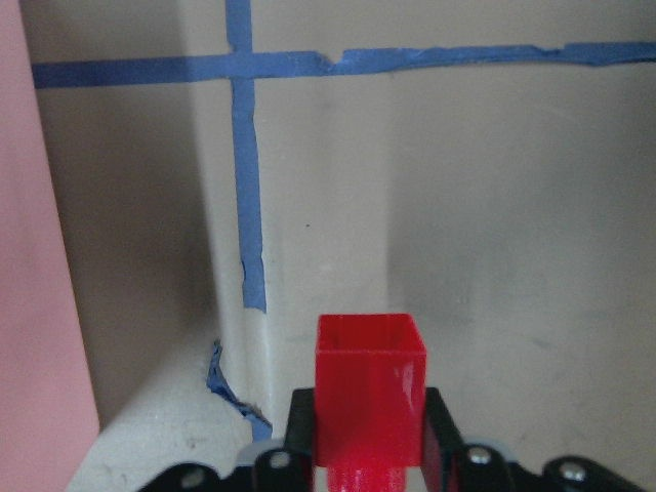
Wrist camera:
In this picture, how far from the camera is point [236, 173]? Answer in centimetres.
20.3

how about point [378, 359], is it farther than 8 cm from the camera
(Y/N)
Y

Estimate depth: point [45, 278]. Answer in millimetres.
189

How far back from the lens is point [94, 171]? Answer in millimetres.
203

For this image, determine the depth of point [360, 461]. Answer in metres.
0.137

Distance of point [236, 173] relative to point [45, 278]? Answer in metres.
0.086

